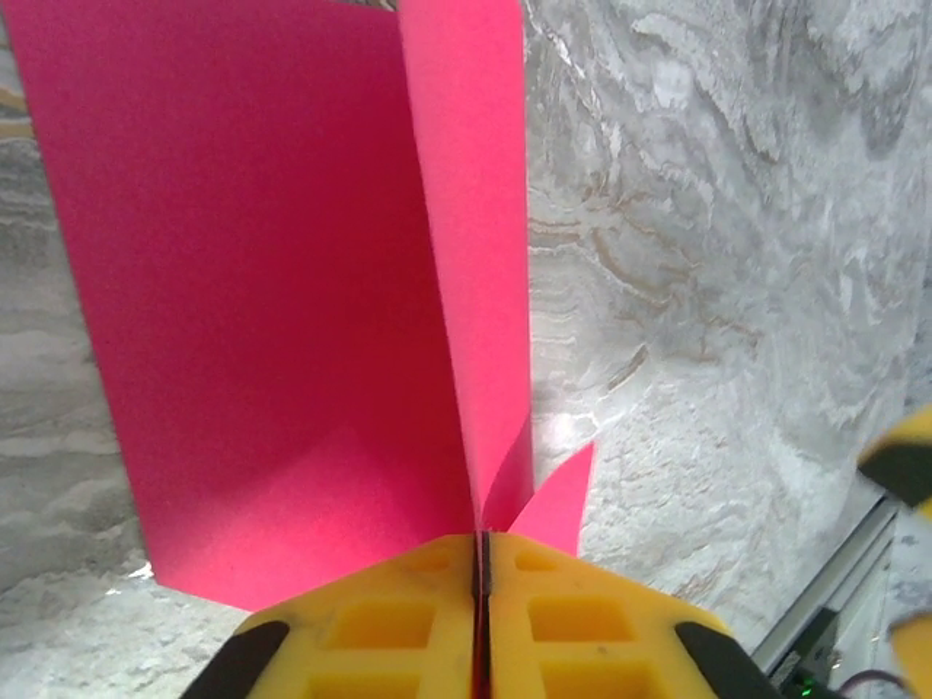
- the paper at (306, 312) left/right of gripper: left
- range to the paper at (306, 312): 10.4 centimetres
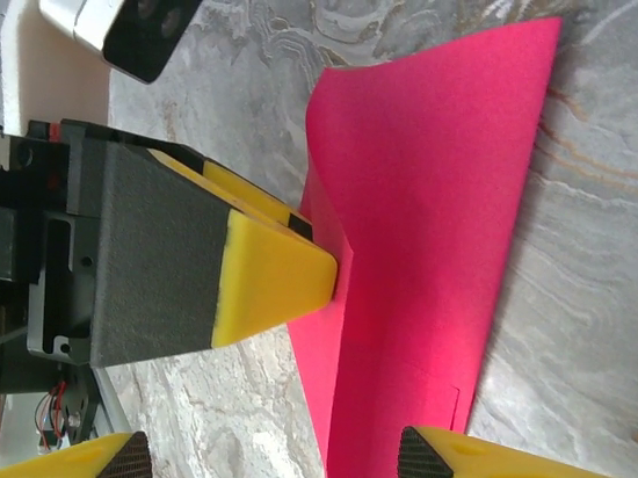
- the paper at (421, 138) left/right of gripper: right
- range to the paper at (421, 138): 14.5 centimetres
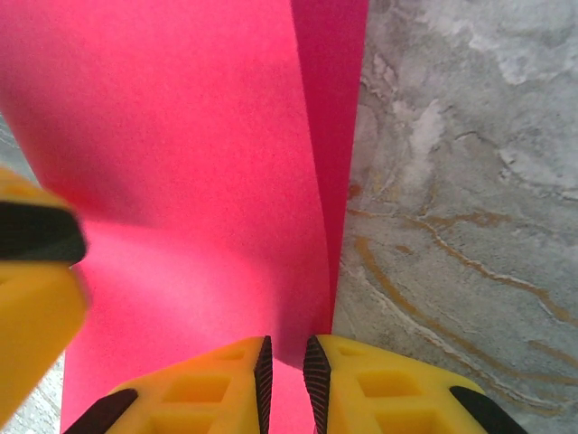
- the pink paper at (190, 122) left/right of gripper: left
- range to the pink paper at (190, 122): 8.2 centimetres
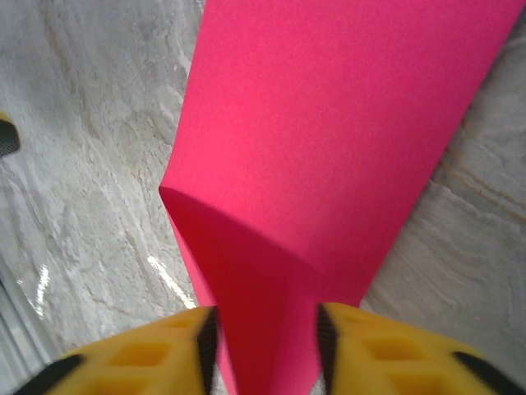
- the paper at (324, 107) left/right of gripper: right
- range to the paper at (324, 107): 10.9 centimetres
